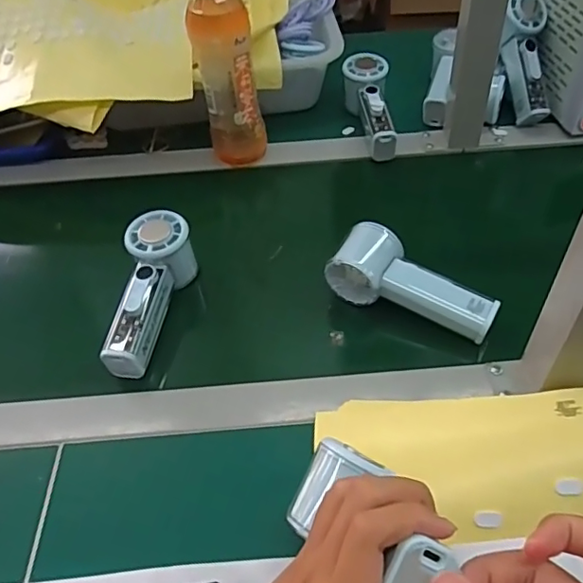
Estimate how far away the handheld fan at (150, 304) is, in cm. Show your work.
Endpoints: (170, 210), (136, 379)
True size ≈ 15.6 cm
Size in the image = √((170 − 136)² + (379 − 210)²) = 172 px
Focal length ≈ 540 px
Depth = focal length × true size / size in the image = 540 × 15.6 / 172 = 49.0 cm
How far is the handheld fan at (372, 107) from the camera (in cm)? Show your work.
Endpoints: (363, 52), (375, 161)
True size ≈ 13.5 cm
Size in the image = √((375 − 363)² + (161 − 52)²) = 110 px
Depth = focal length × true size / size in the image = 540 × 13.5 / 110 = 66.3 cm
